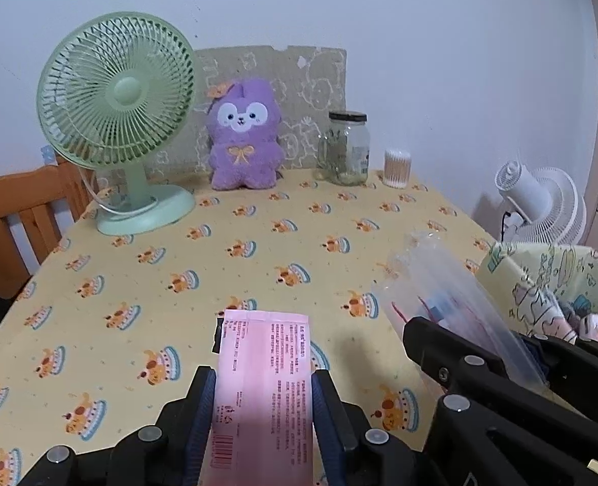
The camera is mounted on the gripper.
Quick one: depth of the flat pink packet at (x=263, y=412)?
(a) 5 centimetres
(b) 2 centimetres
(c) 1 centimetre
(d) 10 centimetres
d
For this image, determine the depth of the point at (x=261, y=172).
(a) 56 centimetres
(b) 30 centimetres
a
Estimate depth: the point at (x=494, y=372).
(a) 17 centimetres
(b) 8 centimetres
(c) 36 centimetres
b
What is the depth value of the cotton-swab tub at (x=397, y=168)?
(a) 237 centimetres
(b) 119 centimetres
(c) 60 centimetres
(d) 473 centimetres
c
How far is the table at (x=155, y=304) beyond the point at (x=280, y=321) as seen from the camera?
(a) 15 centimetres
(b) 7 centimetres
a
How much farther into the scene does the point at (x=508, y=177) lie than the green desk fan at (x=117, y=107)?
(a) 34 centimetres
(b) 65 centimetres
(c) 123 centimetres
a
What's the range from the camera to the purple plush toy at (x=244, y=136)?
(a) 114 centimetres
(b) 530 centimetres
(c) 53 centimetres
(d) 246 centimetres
c
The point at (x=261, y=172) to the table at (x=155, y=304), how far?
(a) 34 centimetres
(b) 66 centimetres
a
